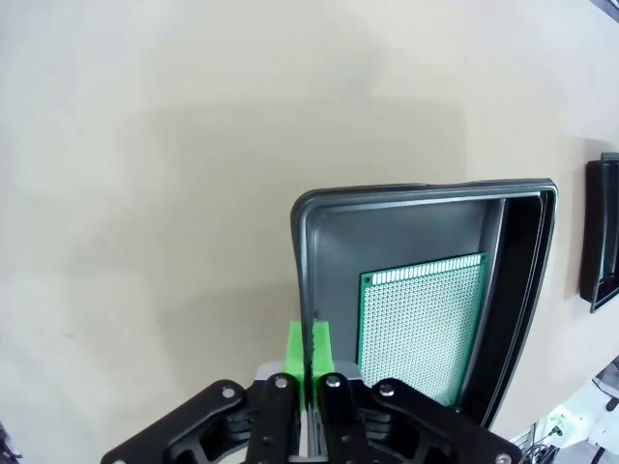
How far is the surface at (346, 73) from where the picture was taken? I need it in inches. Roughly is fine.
8 in, roughly.
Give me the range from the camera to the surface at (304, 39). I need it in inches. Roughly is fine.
Its depth is about 8 in.
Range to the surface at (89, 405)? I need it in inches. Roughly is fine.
I'd estimate 8 in.
